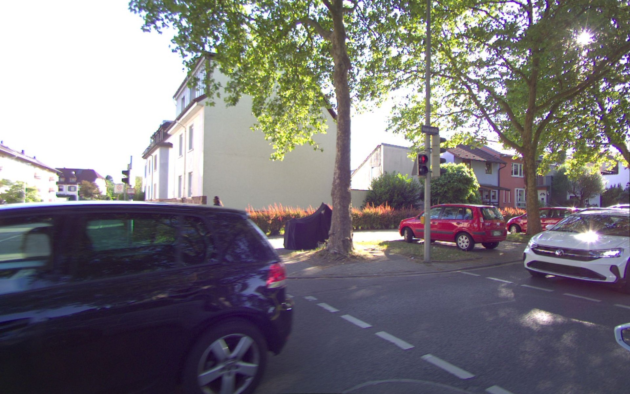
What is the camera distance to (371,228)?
16.4 m

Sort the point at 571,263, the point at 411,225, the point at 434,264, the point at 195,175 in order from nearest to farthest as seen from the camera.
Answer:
the point at 571,263, the point at 434,264, the point at 411,225, the point at 195,175

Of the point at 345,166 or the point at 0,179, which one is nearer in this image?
the point at 345,166

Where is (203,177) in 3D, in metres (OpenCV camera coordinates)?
(-6.62, -1.25, 18.81)

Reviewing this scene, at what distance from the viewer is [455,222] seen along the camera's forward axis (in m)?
11.0

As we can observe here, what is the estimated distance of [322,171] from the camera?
77.5 feet

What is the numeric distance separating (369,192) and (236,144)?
1085cm

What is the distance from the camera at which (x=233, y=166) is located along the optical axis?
780 inches

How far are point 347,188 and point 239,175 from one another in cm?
1198

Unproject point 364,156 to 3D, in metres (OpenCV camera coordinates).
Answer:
(4.13, -3.63, 28.46)

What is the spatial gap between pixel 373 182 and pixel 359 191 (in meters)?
1.78

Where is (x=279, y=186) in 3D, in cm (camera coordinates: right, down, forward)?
(-255, -82, 2162)

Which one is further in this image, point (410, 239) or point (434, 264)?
point (410, 239)

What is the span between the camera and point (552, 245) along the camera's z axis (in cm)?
635

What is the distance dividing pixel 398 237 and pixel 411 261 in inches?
196

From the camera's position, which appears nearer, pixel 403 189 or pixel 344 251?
pixel 344 251

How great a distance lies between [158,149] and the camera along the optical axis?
3238 centimetres

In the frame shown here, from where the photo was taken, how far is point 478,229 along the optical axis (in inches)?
408

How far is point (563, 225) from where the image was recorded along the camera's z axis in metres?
7.59

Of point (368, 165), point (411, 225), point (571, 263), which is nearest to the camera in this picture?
point (571, 263)

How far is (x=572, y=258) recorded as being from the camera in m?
6.03

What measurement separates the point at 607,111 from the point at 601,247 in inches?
600

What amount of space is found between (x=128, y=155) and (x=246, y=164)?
28.7 feet
